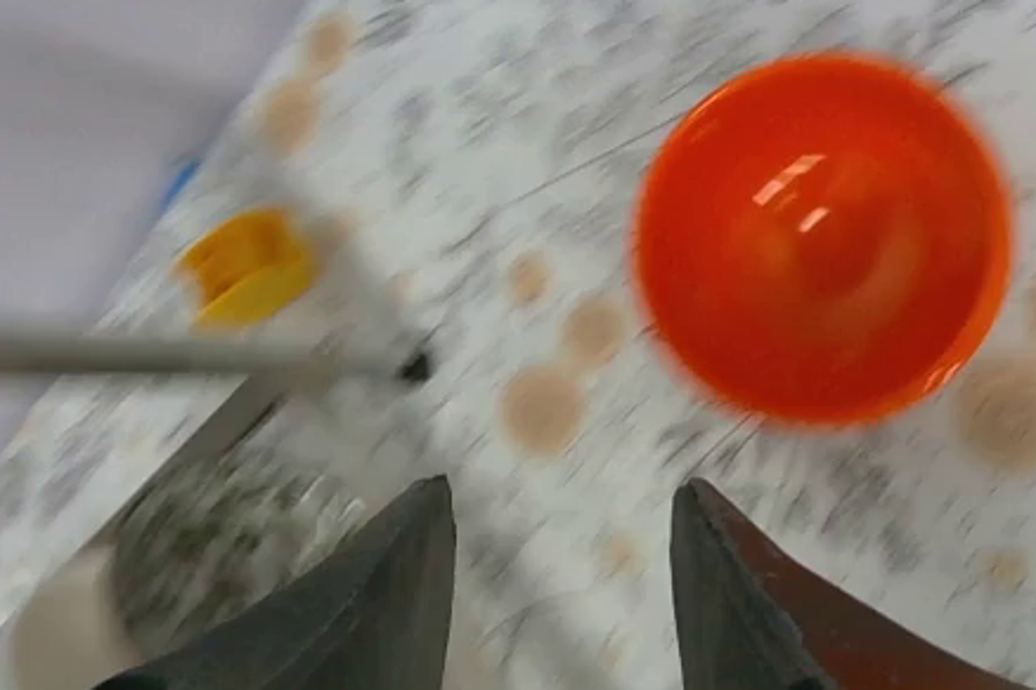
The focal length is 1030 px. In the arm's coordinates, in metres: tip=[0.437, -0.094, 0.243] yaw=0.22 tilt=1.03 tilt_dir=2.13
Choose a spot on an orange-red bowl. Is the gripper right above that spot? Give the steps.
Orange-red bowl: at (824, 197)
Where the gripper would land: (899, 464)
Gap right in the image ~ -0.012 m
Gap up in the image ~ 0.087 m
Image right, in the arm's axes = (cos(yaw), sin(yaw)) = (cos(0.22), sin(0.22)) = (0.976, 0.218)
Image up, in the arm's axes = (-sin(yaw), cos(yaw)) = (-0.218, 0.976)
Move = gap right * image right + gap up * image up = -0.012 * (0.976, 0.218) + 0.087 * (-0.218, 0.976) = (-0.031, 0.082) m
Goal = tip + move = (0.437, -0.094) + (-0.031, 0.082) = (0.406, -0.012) m
Distance to move = sqrt((-0.031)**2 + 0.082**2) = 0.088 m
Lined up (within 0.02 m)? 0.088 >= 0.02, so no
